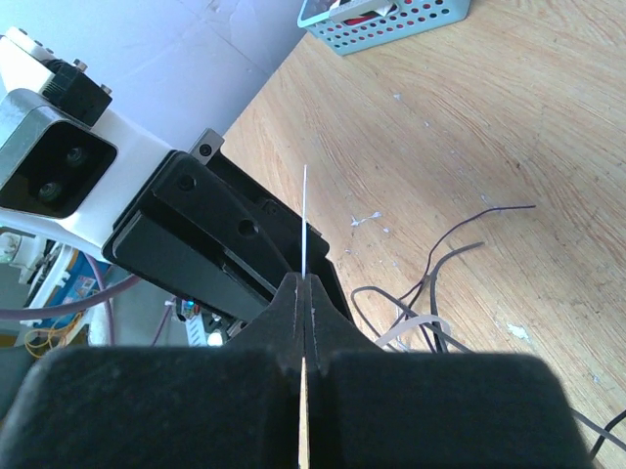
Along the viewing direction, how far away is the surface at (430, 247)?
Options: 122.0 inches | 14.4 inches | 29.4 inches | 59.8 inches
14.4 inches
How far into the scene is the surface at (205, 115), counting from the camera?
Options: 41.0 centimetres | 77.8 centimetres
77.8 centimetres
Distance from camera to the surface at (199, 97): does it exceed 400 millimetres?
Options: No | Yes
Yes
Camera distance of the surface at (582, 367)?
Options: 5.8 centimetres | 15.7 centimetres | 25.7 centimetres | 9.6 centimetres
25.7 centimetres
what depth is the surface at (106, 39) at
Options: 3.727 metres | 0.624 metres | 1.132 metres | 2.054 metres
0.624 metres
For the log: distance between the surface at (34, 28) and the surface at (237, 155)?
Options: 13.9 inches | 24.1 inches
13.9 inches
